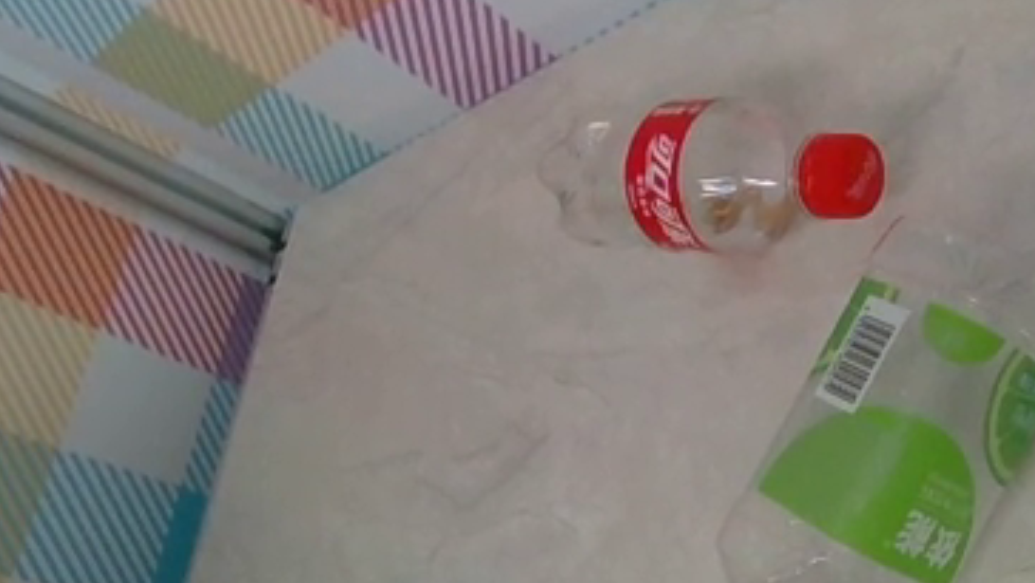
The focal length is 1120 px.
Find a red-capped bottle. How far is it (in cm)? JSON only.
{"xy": [720, 174], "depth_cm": 41.5}
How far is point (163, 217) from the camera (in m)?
0.828
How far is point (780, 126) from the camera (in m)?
0.416
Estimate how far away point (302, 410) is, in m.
0.678
